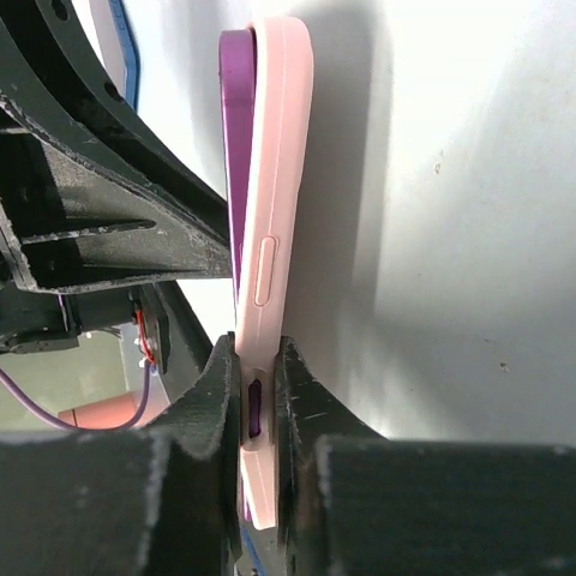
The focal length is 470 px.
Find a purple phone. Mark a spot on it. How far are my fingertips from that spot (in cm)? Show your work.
Where the fingertips would meet: at (260, 344), depth ~ 14.9 cm
Purple phone: at (237, 42), depth ~ 10.3 cm
Forward = object depth - fingertip depth = 10.3 - 14.9 = -4.6 cm
Right of the fingertips ~ -0.5 cm
Down from the fingertips ~ -7.2 cm
Straight-line distance = sqrt(forward**2 + right**2 + down**2) = sqrt((-4.6)**2 + (-0.5)**2 + (-7.2)**2) = 8.6 cm
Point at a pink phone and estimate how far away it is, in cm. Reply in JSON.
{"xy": [285, 51], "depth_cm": 9.5}
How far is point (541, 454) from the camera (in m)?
0.033
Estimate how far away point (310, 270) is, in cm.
16.0
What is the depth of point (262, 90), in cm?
9.7
